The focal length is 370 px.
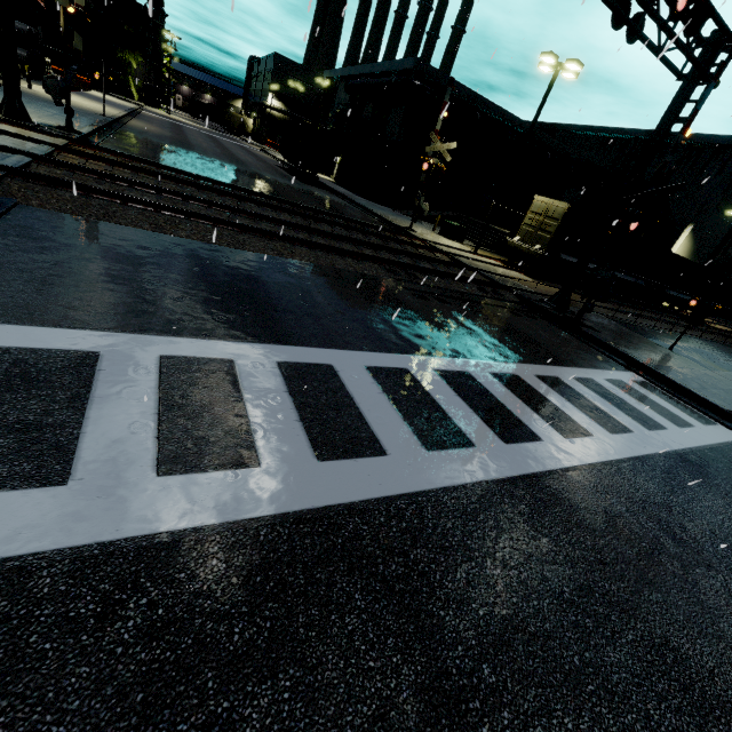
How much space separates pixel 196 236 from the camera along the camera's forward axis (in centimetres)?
855

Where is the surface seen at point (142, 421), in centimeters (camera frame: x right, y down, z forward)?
(-207, 51, 339)

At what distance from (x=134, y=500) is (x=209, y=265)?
567 centimetres

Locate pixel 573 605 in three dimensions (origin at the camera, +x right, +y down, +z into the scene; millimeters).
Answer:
(1789, 2065, 3154)

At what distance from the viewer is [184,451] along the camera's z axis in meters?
3.25

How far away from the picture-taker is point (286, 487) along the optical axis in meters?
3.26

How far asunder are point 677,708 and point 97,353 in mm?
5982

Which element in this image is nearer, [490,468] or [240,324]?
[490,468]

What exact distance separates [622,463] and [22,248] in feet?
31.8

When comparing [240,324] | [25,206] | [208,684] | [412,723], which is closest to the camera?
[208,684]

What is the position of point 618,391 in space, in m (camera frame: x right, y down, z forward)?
(6.02, 0.61, 8.73)

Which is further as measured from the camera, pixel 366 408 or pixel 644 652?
pixel 366 408

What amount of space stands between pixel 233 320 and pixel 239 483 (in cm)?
318

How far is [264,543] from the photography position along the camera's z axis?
275 centimetres

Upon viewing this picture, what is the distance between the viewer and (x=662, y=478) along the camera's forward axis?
5672 mm

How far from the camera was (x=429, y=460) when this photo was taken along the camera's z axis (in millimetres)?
4234

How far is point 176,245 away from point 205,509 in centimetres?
671

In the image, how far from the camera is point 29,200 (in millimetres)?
7031

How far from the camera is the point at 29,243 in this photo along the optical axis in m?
5.71

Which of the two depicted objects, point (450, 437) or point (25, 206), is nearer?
point (450, 437)

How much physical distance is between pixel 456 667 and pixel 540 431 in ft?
13.2

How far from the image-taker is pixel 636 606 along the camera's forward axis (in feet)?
11.0

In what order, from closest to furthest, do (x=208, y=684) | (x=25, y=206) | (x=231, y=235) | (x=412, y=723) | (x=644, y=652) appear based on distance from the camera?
(x=208, y=684), (x=412, y=723), (x=644, y=652), (x=25, y=206), (x=231, y=235)
